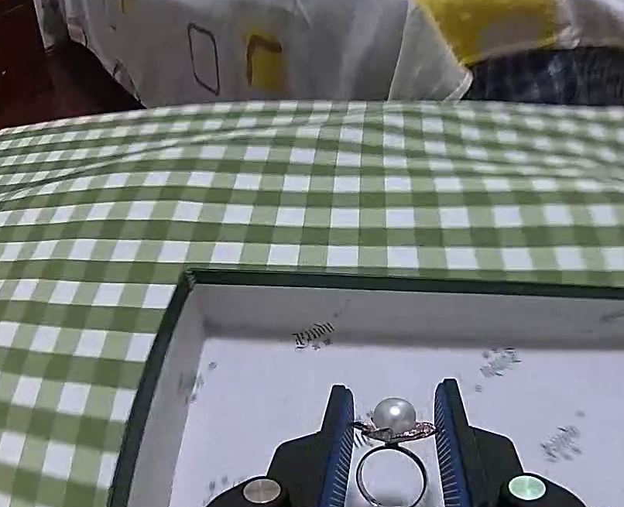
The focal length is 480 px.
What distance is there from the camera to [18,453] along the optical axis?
0.165 metres

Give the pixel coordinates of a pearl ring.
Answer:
(393, 437)

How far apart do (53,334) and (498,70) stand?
46.6 cm

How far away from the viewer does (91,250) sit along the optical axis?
24.7 cm

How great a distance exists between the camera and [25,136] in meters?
0.402

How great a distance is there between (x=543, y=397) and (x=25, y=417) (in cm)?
22.4

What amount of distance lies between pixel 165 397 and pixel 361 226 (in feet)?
0.443

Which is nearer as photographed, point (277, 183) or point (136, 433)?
point (136, 433)

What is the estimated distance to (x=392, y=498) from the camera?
14.7cm

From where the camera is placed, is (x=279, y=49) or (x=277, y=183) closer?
(x=277, y=183)

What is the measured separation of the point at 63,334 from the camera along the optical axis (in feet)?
0.682

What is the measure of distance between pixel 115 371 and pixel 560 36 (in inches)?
22.18

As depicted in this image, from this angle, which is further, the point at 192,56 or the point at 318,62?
the point at 192,56

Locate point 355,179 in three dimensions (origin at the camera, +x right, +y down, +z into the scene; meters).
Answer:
(0.025, -0.043, 0.276)

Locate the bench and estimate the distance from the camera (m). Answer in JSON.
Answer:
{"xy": [2, 383], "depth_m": 0.190}

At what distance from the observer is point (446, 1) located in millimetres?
373

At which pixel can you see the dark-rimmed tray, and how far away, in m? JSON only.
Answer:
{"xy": [149, 383], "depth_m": 0.152}

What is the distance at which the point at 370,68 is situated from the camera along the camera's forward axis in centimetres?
42.2

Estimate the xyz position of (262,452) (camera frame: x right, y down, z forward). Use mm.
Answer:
(-20, 72, 163)

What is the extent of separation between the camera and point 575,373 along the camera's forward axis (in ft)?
0.567
